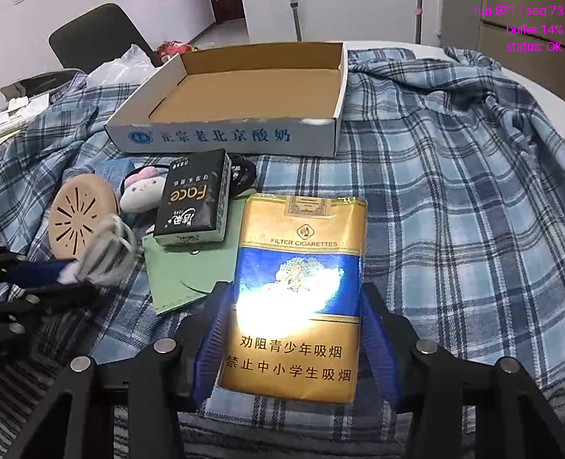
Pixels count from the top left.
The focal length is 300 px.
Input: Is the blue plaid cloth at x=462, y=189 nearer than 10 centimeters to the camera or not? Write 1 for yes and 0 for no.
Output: 0
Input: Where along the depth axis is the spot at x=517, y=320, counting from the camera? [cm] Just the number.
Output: 13
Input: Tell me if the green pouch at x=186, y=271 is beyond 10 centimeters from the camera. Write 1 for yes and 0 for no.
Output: 1
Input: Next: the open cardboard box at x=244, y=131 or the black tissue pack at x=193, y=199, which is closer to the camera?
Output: black tissue pack
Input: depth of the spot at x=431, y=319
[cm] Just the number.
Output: 15
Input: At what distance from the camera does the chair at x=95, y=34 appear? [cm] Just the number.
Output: 69
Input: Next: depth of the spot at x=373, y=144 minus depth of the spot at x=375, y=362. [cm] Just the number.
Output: 16
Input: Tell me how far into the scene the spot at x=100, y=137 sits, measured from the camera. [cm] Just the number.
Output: 31
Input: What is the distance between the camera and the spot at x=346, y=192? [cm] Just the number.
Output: 22
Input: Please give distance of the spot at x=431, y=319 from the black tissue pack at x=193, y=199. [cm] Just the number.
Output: 16
